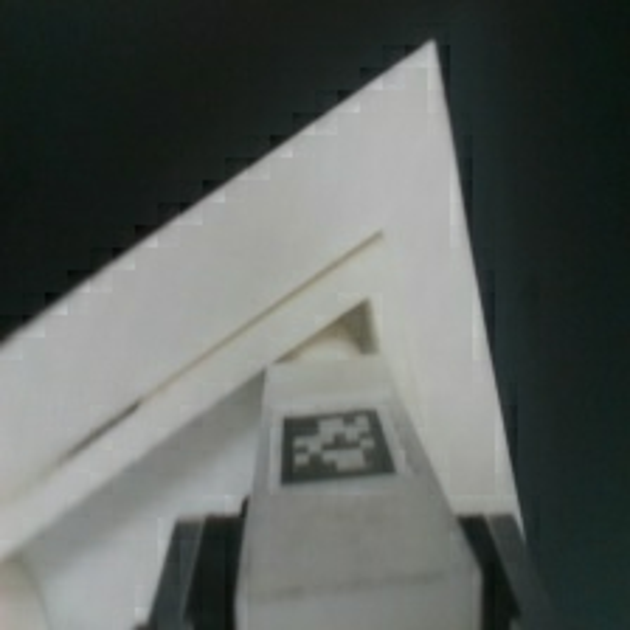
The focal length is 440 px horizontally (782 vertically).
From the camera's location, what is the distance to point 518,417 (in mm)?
148

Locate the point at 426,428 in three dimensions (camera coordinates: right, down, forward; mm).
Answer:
(28, 18, 118)

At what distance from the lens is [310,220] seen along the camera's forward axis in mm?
111

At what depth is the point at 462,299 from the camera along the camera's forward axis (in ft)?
0.375

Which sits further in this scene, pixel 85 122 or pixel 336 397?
pixel 85 122

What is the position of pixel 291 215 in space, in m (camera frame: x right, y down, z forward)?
(-0.007, -0.013, 0.111)

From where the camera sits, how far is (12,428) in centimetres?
11.5

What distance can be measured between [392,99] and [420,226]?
0.019 metres

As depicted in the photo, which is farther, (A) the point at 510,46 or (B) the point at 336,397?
(A) the point at 510,46

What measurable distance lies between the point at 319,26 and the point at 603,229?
0.097 meters

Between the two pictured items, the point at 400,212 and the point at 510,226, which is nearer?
the point at 400,212

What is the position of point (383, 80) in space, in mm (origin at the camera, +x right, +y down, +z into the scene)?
(16, -32, 108)

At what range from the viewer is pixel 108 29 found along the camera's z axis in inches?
5.15

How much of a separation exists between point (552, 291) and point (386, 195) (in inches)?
2.67

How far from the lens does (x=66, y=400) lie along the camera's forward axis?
0.115m

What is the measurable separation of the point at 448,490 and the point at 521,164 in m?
0.063

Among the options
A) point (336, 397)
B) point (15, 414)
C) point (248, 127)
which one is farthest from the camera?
point (248, 127)

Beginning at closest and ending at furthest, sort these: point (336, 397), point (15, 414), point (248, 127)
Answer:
point (336, 397), point (15, 414), point (248, 127)

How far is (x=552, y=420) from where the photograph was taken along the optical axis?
14.8 cm

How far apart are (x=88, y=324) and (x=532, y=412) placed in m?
0.135

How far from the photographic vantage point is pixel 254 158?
13.6 centimetres

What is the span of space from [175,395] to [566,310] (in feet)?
0.398

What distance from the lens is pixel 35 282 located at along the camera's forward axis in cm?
13.8
